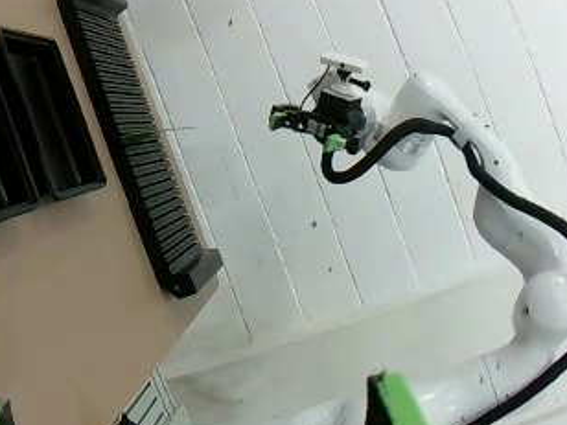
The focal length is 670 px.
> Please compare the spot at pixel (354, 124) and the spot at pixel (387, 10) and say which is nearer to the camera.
Of the two, the spot at pixel (354, 124) and the spot at pixel (387, 10), the one nearest the camera is the spot at pixel (354, 124).
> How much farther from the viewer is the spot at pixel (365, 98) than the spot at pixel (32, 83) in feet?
Seen from the camera, the spot at pixel (365, 98) lies further off than the spot at pixel (32, 83) by about 1.2 ft.
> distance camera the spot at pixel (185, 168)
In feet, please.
In camera coordinates, the spot at pixel (185, 168) has a depth of 7.0 ft.
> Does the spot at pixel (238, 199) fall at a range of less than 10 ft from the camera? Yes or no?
yes
